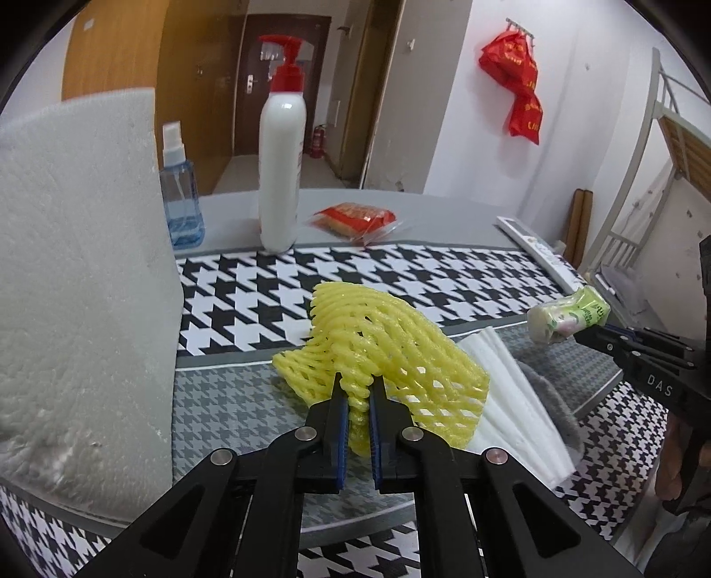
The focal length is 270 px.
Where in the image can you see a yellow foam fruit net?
[378, 347]

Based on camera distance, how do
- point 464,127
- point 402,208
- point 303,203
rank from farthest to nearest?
point 464,127, point 402,208, point 303,203

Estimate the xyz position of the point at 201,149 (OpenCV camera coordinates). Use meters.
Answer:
(-1.142, -1.174, 1.515)

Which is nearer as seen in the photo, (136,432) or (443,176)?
(136,432)

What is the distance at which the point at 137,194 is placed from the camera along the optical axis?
0.311 feet

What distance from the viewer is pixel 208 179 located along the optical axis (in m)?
1.824

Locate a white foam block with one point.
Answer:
(76, 289)

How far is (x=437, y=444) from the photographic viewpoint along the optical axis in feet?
0.232

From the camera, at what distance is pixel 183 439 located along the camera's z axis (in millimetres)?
118

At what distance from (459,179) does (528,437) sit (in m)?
1.406

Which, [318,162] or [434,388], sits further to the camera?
[318,162]

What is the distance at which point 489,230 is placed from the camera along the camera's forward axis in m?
0.387

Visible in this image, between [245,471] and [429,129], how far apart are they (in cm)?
143.7

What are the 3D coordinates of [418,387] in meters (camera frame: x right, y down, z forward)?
(0.026, 0.034, 0.113)

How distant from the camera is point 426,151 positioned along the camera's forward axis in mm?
1155

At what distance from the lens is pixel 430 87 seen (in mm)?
1000

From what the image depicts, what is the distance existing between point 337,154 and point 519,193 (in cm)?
193.1

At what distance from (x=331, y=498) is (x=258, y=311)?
0.455 feet

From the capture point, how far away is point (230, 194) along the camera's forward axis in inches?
13.17
